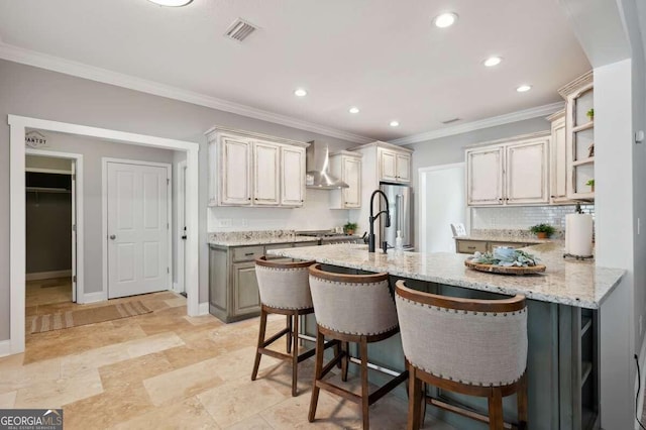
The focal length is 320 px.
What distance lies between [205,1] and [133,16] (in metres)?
0.62

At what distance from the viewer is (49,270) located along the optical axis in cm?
642

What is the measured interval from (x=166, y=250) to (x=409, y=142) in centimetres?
472

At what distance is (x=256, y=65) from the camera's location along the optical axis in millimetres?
3158

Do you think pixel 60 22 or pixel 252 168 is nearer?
pixel 60 22

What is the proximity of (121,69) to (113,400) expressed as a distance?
9.88 ft

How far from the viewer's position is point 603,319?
1.84 metres

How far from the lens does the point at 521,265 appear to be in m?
1.61

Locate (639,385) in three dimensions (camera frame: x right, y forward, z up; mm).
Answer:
(2260, 2270, -1214)

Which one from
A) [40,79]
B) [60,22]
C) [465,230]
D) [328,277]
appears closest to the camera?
[328,277]

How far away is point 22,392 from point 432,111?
5097 mm

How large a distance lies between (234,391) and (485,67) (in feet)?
12.0

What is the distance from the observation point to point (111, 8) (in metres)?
2.29

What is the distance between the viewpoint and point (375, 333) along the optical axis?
174 cm

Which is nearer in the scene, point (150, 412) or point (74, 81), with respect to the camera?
point (150, 412)

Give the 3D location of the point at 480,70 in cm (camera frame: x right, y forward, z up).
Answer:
(161, 325, 148)

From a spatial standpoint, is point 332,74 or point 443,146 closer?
point 332,74

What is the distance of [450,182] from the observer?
265 inches

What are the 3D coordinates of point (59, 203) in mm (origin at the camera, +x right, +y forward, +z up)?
(-5554, 6688, 244)

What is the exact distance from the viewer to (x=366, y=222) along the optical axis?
5578 millimetres

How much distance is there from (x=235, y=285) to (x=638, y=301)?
3.51 m

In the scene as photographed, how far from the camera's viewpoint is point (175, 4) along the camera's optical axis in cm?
221

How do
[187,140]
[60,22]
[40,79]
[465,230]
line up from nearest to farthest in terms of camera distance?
[60,22] < [40,79] < [187,140] < [465,230]
